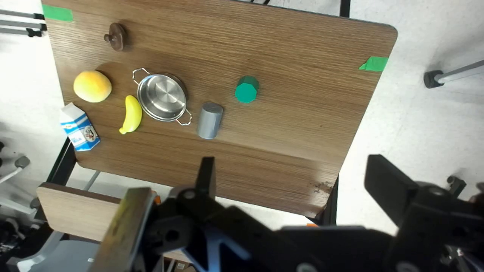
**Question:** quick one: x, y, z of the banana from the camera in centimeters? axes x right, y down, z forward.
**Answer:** (-23.2, -4.8, 58.0)

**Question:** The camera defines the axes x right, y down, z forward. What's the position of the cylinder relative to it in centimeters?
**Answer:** (-6.4, -3.0, 52.6)

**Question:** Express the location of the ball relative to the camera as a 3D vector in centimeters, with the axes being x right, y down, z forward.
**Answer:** (-29.4, -10.0, 54.3)

